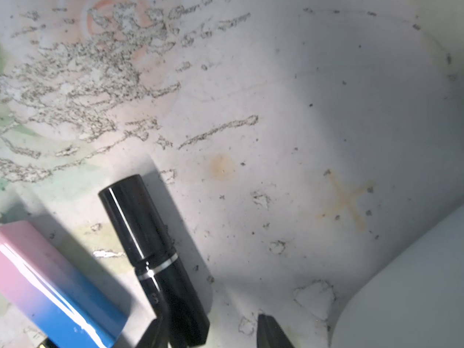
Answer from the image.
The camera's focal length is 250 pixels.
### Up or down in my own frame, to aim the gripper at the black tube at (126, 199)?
up

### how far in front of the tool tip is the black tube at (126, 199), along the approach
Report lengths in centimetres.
3

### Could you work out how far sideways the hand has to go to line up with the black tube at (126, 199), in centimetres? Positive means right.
-3

